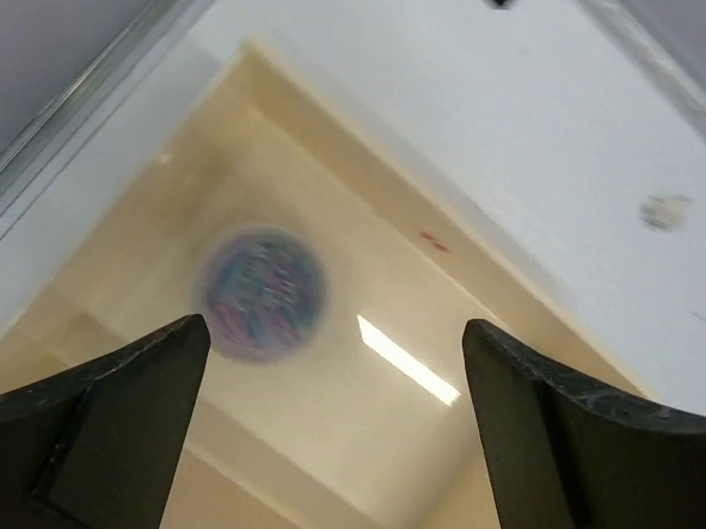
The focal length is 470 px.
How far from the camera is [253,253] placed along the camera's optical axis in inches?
9.27

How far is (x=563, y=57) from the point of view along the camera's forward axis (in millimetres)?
260

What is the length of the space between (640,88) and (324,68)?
182mm

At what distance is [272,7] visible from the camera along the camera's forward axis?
0.766 feet

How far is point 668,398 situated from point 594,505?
266 mm

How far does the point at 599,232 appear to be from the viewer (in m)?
0.27

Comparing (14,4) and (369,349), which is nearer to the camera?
(14,4)

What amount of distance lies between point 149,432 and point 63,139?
7.16 inches

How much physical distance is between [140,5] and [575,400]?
0.26 metres

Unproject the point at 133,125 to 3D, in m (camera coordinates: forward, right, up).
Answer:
(0.226, -0.106, 0.067)

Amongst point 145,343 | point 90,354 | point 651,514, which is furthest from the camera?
point 90,354

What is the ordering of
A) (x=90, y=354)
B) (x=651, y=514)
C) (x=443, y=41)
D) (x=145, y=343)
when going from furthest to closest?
1. (x=443, y=41)
2. (x=90, y=354)
3. (x=145, y=343)
4. (x=651, y=514)

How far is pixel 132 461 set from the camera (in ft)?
0.33

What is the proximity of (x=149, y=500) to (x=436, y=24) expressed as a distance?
0.25m

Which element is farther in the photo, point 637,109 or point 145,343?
point 637,109

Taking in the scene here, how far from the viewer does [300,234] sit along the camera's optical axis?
0.24m

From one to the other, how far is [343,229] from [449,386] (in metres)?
0.10

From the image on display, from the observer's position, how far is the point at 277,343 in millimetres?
239

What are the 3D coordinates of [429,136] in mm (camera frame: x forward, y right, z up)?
(249, 40, 67)

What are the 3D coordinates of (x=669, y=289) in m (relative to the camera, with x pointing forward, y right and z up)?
(0.277, 0.189, -0.015)

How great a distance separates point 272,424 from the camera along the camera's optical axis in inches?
9.46

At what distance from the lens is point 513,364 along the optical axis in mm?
104

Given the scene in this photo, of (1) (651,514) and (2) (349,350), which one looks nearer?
(1) (651,514)
